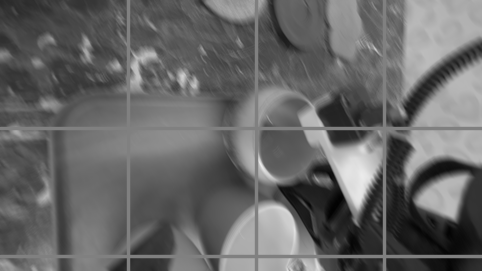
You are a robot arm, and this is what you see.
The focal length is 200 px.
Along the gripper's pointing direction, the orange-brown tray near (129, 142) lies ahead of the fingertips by 0.11 meters.
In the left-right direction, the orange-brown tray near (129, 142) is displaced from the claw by 0.13 meters left.
